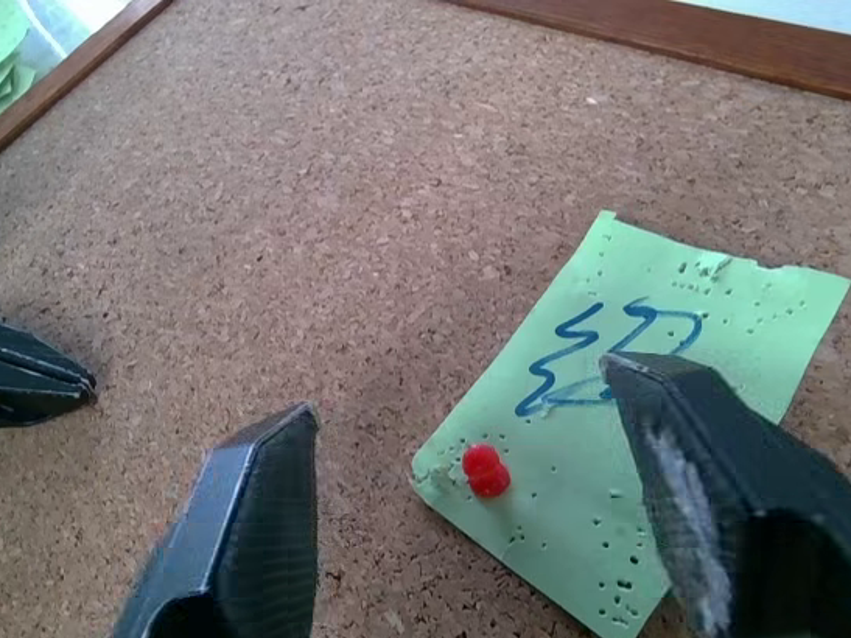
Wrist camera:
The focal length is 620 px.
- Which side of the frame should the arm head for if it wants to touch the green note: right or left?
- right
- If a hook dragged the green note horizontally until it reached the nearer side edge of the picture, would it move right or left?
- right
